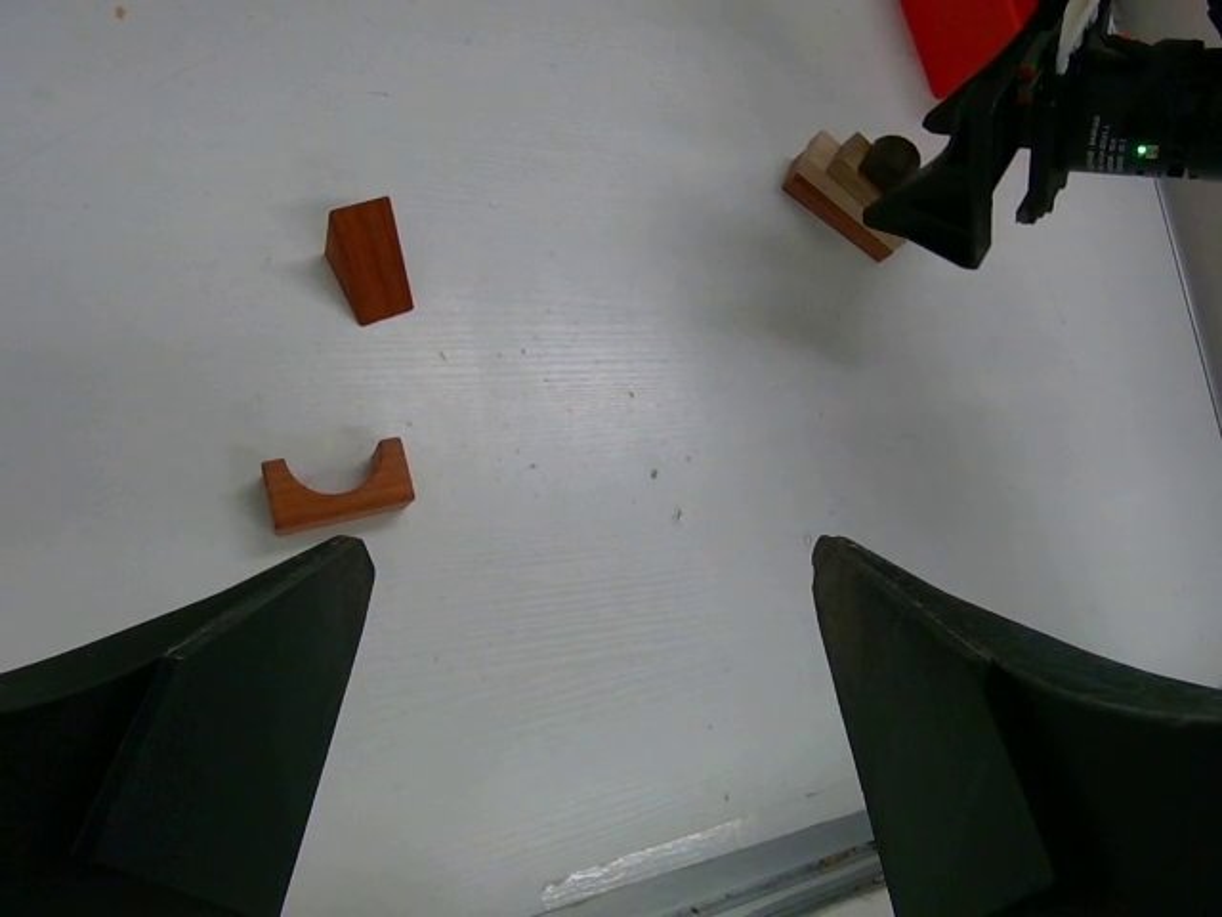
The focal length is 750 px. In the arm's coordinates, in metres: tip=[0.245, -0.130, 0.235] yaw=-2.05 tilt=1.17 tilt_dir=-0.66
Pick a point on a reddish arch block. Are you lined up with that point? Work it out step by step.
Reddish arch block: at (337, 491)
Spot straight below the gripper: (418, 611)
Offset right in the picture ≈ -0.040 m
Offset up in the picture ≈ 0.053 m
Picture right, in the arm's axes = (cos(yaw), sin(yaw)) = (cos(-2.05), sin(-2.05)) = (-0.461, -0.887)
Picture up, in the arm's axes = (-sin(yaw), cos(yaw)) = (0.887, -0.461)
Move = offset right × picture right + offset up × picture up = -0.040 × (-0.461, -0.887) + 0.053 × (0.887, -0.461) = (0.065, 0.011) m
Target = tip + move = (0.245, -0.130) + (0.065, 0.011) = (0.310, -0.119) m
Distance to move = √(0.065² + 0.011²) = 0.066 m
Lined up (within 0.02 m)? 0.066 ≥ 0.02, so no
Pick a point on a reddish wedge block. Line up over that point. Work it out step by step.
Reddish wedge block: at (367, 262)
Spot straight below the gripper: (418, 611)
Offset right in the picture ≈ -0.036 m
Offset up in the picture ≈ 0.159 m
Picture right, in the arm's axes = (cos(yaw), sin(yaw)) = (cos(-2.05), sin(-2.05)) = (-0.461, -0.887)
Picture up, in the arm's axes = (-sin(yaw), cos(yaw)) = (0.887, -0.461)
Move = offset right × picture right + offset up × picture up = -0.036 × (-0.461, -0.887) + 0.159 × (0.887, -0.461) = (0.158, -0.041) m
Target = tip + move = (0.245, -0.130) + (0.158, -0.041) = (0.403, -0.171) m
Distance to move = √(0.158² + (-0.041)²) = 0.163 m
Already lined up (within 0.02 m)? 0.163 ≥ 0.02, so no
